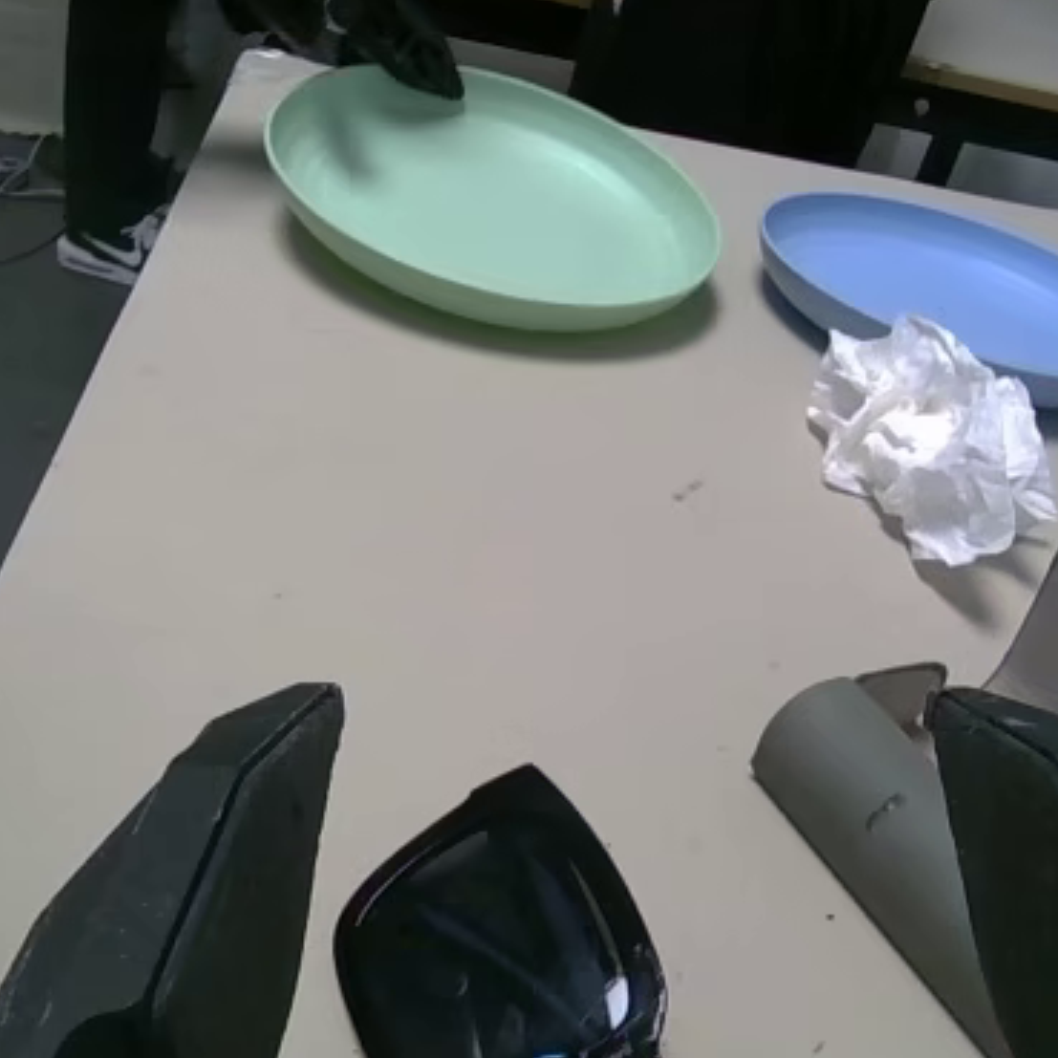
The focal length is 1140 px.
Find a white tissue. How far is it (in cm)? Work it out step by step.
Position in the image: (930, 434)
Edges: (825, 467), (1033, 412)
Size in the image = √((1033 - 825)² + (467 - 412)²) = 215 px
Physical size ≈ 6.7 cm
Depth = focal length × physical size / size in the image = 1140 × 6.7 / 215 = 35.5 cm
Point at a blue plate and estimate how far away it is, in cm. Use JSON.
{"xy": [861, 262], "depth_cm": 55.4}
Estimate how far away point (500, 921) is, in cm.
20.0
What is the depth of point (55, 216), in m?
2.066
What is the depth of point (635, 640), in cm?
30.0
